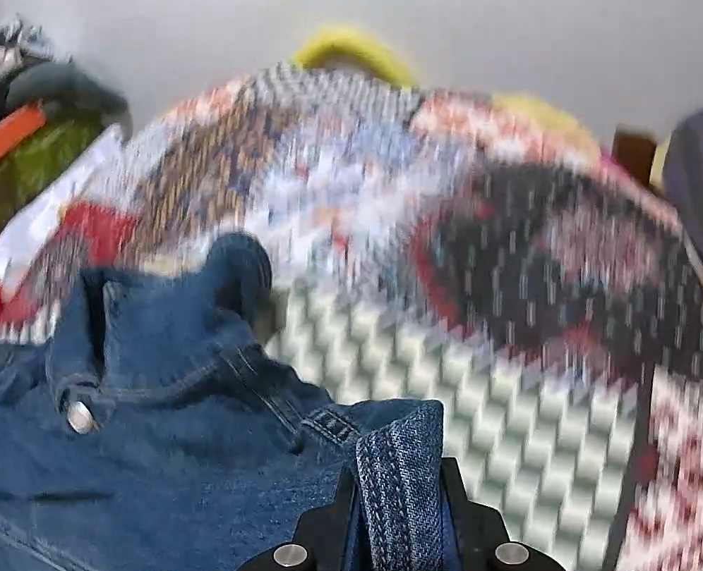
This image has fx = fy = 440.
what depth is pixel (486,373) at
Roughly 23.7 cm from the viewpoint.
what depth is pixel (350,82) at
Roughly 56.6 cm from the viewpoint.
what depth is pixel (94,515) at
Roughly 17.0 cm from the viewpoint.
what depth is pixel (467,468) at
Roughly 20.0 cm from the viewpoint.
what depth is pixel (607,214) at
Roughly 31.8 cm from the viewpoint.
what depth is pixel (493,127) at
Roughly 46.1 cm from the viewpoint.
